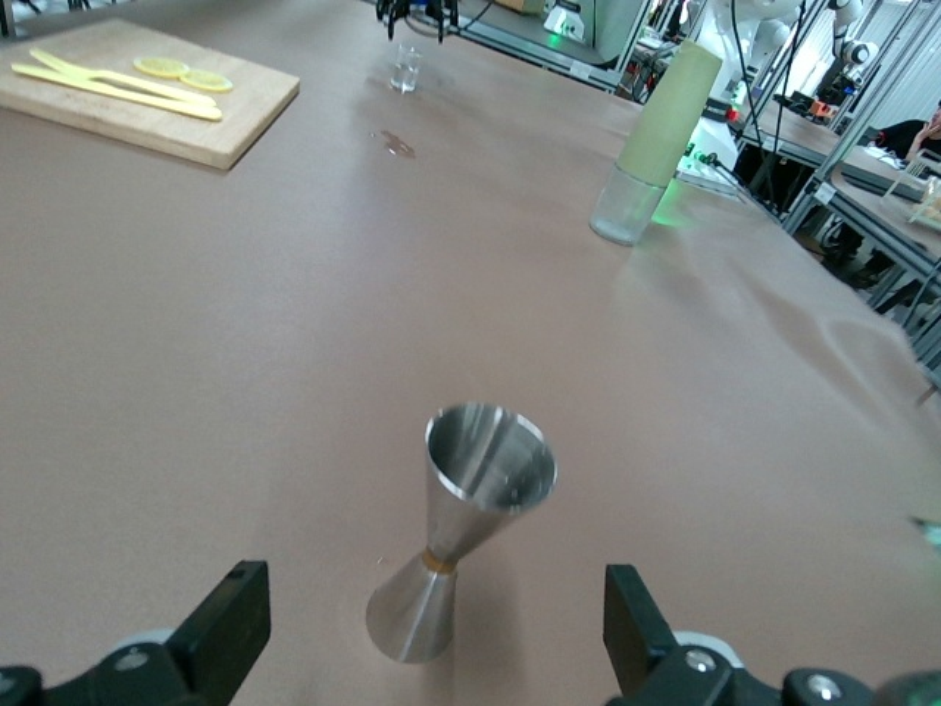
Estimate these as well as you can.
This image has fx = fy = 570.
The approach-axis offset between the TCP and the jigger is 0.03 metres.
